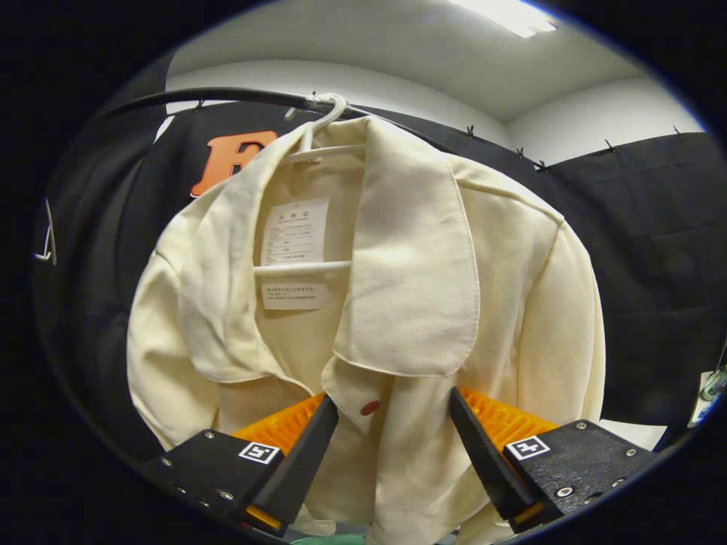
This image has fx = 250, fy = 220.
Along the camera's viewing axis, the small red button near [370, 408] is 12 centimeters out.
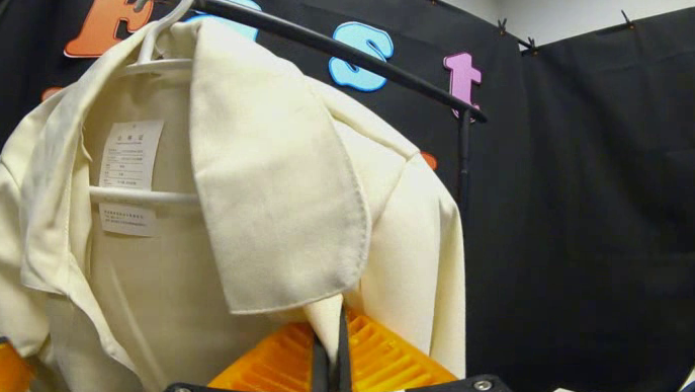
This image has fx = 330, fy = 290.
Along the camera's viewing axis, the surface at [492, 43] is 109 centimeters out.
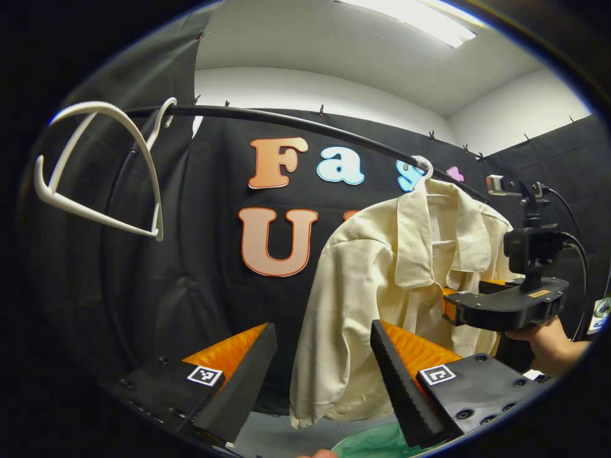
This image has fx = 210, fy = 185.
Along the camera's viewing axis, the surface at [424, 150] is 103 centimeters out.
